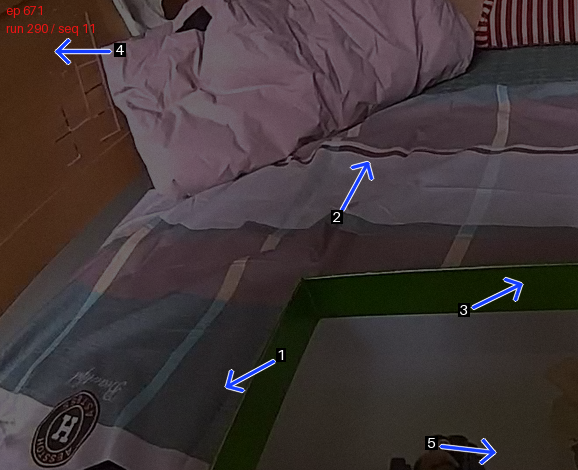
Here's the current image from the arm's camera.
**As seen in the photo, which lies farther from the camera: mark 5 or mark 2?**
It would be mark 2.

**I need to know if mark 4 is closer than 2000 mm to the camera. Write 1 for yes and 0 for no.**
1

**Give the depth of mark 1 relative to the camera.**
I'd estimate 394 mm.

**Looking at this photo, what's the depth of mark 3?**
It's about 283 mm away.

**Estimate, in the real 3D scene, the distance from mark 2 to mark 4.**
approx 474 mm

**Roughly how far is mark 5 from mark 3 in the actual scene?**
Best guess: 97 mm.

